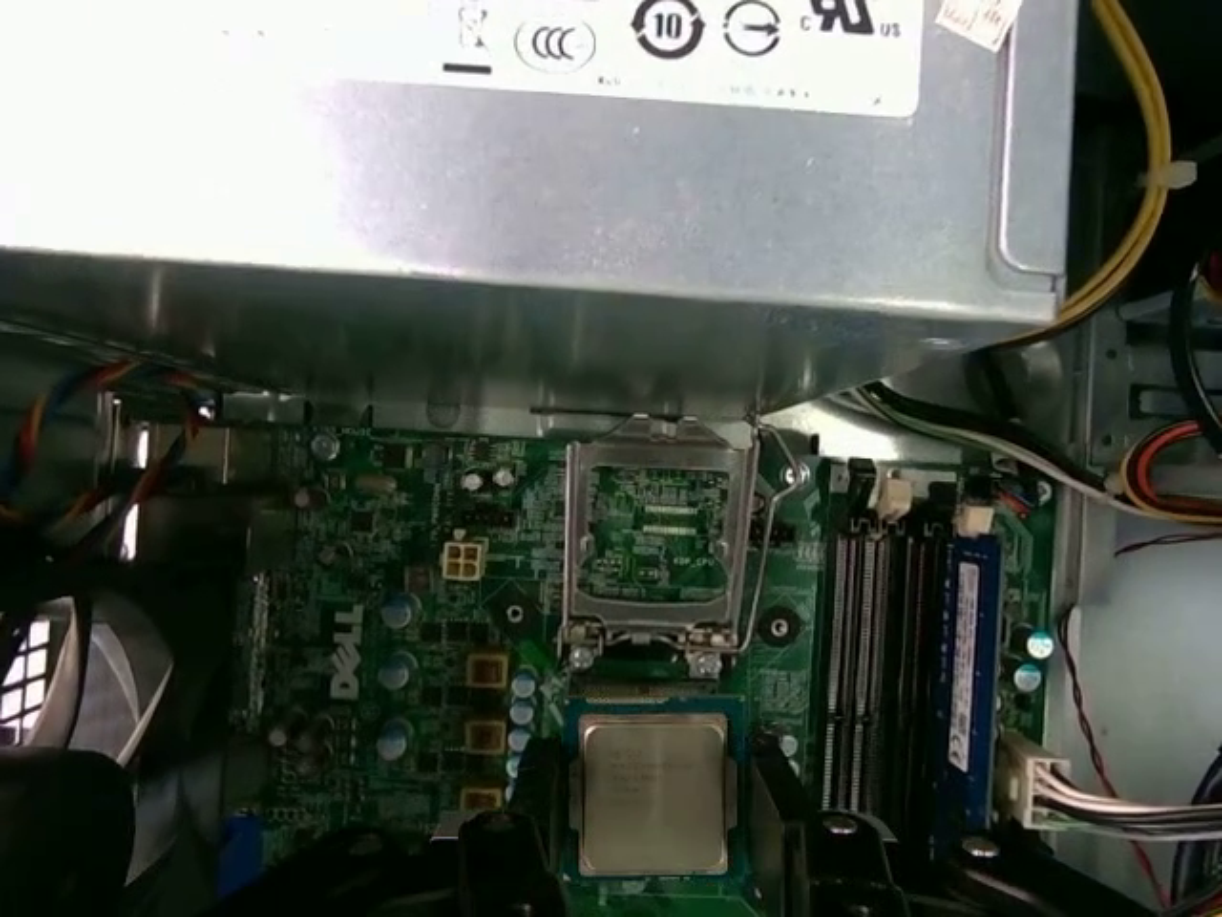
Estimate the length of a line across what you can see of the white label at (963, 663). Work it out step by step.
True span ≈ 5.3 cm
Edges: (958, 766), (969, 564)
Apparent span = √((969 − 958)² + (766 − 564)²) = 202 px
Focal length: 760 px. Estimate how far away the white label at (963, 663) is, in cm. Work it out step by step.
Depth = focal length × true span / apparent span = 760 × 5.3 / 202 = 19.9 cm
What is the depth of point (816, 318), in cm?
7.9
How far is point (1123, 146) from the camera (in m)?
0.225
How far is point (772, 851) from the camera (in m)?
0.119
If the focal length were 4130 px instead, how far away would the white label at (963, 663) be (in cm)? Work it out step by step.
Depth = focal length × true span / apparent span = 4130 × 5.3 / 202 = 108.4 cm
